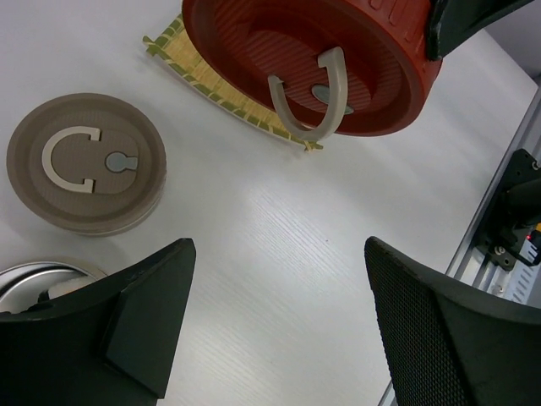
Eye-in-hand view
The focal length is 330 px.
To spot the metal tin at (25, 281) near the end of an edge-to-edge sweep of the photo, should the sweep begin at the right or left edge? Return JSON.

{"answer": "right"}

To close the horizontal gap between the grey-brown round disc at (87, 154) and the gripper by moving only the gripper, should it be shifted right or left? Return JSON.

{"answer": "left"}

